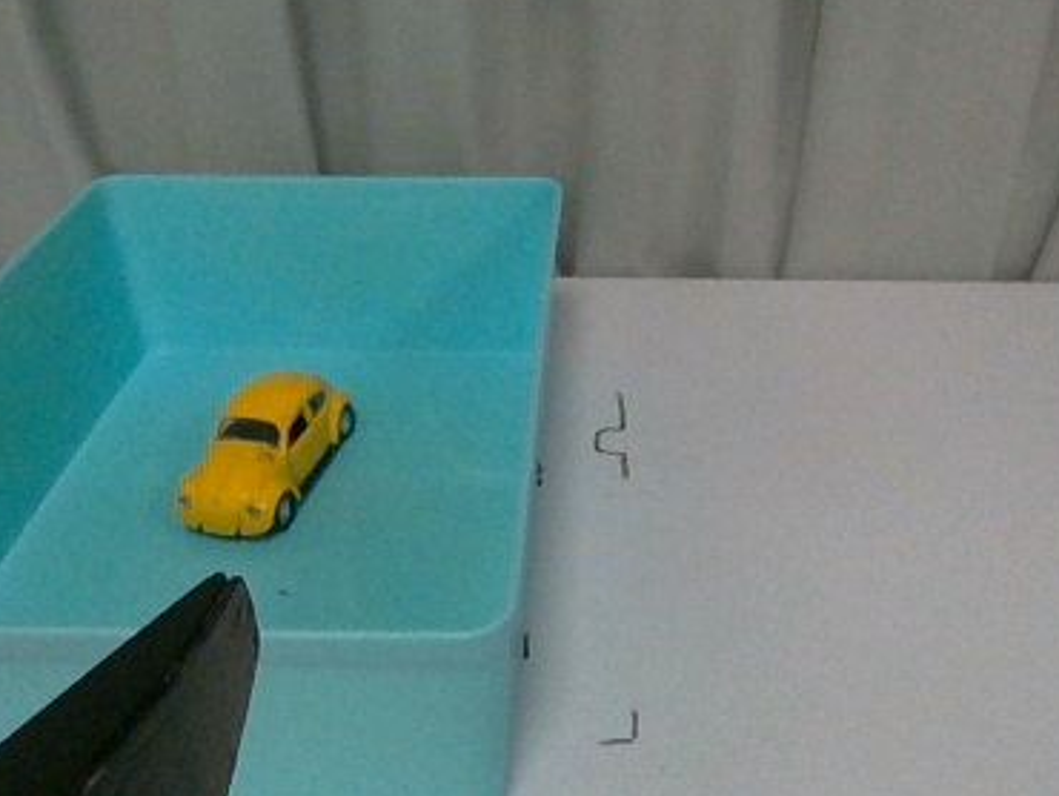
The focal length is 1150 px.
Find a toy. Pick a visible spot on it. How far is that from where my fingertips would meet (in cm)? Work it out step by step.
Where the fingertips would meet: pixel (694, 584), depth ≈ 10.2 cm
Toy: pixel (287, 425), depth ≈ 48.6 cm
Ahead = object depth - fingertip depth = 48.6 - 10.2 = 38.4 cm
Right of the fingertips ≈ -13.9 cm
Down from the fingertips ≈ 1.4 cm
Distance = √(ahead² + right² + down²) = √(38.4² + (-13.9)² + 1.4²) = 40.9 cm
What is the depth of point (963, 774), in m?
0.393
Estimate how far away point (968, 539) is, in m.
0.499
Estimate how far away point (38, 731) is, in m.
0.076
